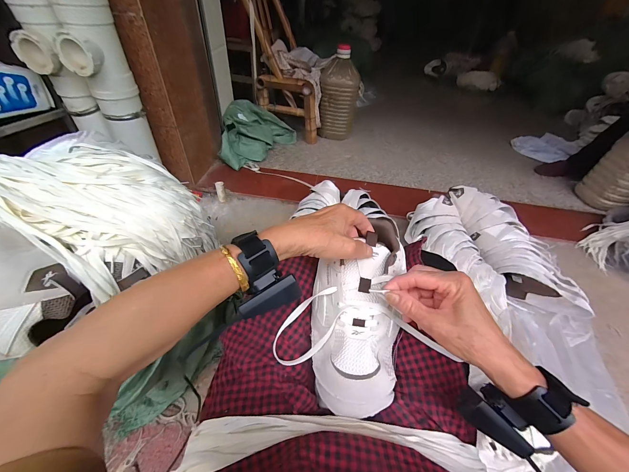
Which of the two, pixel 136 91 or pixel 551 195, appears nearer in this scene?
pixel 136 91

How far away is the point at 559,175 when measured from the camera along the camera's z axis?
1242 millimetres

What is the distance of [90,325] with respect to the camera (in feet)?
0.65

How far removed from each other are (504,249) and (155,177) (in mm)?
939

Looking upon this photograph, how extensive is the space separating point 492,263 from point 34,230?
3.426 feet

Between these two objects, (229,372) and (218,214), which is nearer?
(229,372)

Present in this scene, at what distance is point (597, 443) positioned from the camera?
222 mm

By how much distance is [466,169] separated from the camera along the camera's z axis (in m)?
1.26

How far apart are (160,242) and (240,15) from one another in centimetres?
115.5

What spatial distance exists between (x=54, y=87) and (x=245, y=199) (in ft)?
2.03

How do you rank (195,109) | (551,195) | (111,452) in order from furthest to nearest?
(551,195)
(195,109)
(111,452)

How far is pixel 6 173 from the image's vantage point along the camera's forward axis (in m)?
0.40

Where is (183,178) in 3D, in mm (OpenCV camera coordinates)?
(-519, -227, 1049)

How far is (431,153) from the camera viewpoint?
138.8cm

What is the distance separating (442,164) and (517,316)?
783mm

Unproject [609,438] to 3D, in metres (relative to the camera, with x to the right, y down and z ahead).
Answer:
(0.247, 0.169, 0.223)

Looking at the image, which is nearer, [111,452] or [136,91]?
[111,452]

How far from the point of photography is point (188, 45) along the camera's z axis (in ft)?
3.00

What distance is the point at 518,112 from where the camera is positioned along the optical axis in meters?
2.04

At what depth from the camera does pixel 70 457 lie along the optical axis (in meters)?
0.14

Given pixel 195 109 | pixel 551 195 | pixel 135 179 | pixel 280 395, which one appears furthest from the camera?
pixel 551 195

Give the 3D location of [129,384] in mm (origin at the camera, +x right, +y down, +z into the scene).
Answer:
(-322, 258, 462)

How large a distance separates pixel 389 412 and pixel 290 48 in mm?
1597
